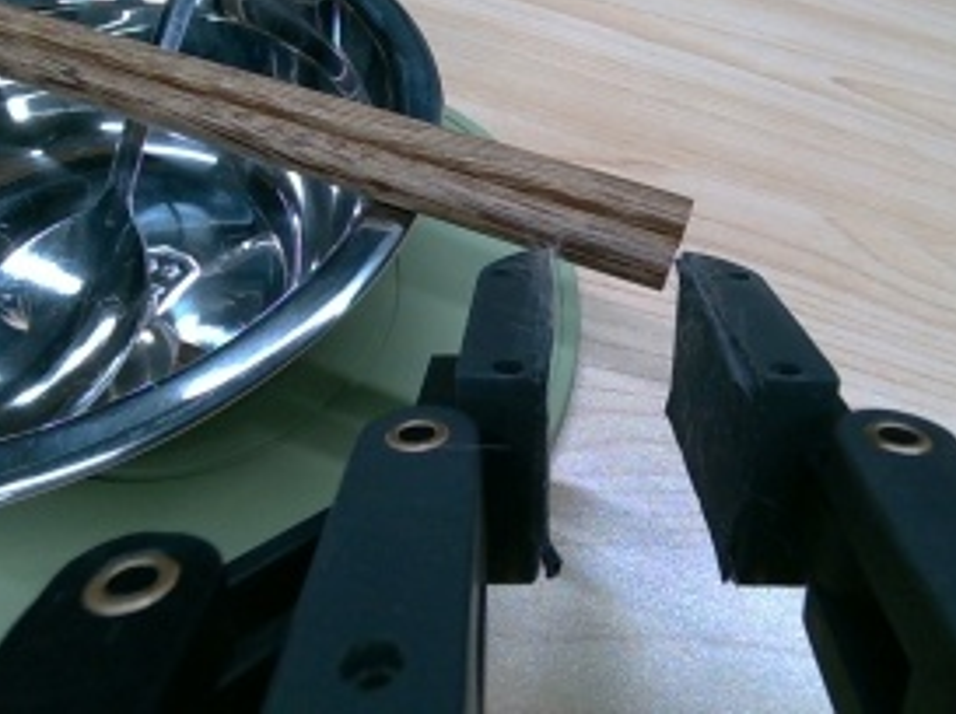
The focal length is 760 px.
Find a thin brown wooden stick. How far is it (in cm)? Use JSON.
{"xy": [485, 183], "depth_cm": 9.5}
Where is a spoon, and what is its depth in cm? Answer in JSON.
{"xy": [26, 355], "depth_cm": 13.4}
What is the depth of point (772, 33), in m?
0.25
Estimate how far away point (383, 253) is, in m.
0.11
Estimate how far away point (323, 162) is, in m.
0.11
